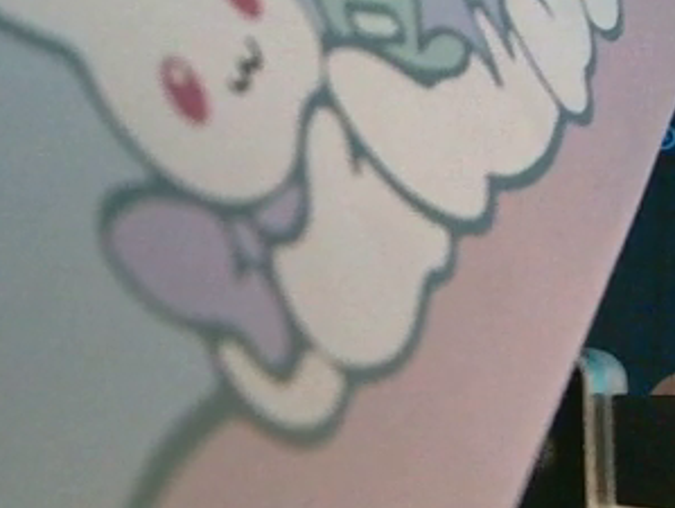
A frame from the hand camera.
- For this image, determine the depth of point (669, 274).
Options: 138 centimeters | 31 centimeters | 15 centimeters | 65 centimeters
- 65 centimeters
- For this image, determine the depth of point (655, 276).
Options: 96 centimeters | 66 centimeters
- 66 centimeters
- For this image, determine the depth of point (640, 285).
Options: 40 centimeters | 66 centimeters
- 66 centimeters
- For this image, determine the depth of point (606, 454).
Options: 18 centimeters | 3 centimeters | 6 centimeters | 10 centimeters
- 18 centimeters
